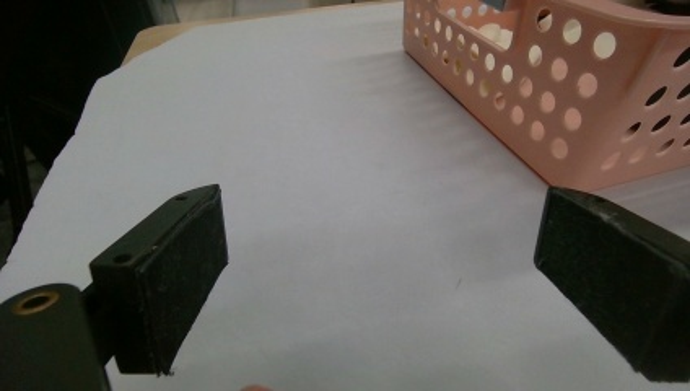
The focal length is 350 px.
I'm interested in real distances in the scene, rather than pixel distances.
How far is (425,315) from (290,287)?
0.204 feet

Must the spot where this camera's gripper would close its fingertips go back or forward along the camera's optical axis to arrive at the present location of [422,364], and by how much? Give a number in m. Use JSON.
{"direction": "forward", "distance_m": 0.025}

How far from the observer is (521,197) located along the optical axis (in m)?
0.201

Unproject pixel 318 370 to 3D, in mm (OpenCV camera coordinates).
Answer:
(-10, 69, 138)

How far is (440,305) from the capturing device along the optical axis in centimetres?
15.5

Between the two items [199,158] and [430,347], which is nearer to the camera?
[430,347]

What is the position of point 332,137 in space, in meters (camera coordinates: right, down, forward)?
(-0.007, -0.040, 0.250)

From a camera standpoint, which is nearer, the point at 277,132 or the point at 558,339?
the point at 558,339

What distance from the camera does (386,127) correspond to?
0.841 feet

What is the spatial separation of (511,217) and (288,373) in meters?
0.137

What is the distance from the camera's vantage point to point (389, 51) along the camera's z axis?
0.353 m

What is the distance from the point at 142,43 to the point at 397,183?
0.353 m

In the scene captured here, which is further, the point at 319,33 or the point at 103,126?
the point at 319,33

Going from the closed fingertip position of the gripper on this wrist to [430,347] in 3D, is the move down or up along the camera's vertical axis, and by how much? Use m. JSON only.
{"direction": "down", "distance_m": 0.055}

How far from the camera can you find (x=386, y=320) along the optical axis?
0.152 meters

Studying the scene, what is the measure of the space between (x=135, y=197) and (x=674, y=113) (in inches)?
11.83

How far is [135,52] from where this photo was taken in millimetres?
376

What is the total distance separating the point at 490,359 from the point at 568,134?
0.129 metres

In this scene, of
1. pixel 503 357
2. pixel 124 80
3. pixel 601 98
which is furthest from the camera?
pixel 124 80

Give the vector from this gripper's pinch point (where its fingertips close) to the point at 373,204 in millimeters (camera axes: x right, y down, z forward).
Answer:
(7, -1, 89)

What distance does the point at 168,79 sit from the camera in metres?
0.327

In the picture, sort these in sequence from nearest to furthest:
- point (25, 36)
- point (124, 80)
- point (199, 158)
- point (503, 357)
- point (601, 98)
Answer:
1. point (503, 357)
2. point (601, 98)
3. point (199, 158)
4. point (124, 80)
5. point (25, 36)

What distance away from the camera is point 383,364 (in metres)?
0.138

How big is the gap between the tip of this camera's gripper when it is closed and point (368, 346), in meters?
0.063

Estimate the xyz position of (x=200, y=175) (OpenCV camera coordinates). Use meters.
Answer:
(-0.092, -0.013, 0.227)

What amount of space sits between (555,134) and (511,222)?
58mm

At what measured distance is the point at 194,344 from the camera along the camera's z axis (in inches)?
5.77
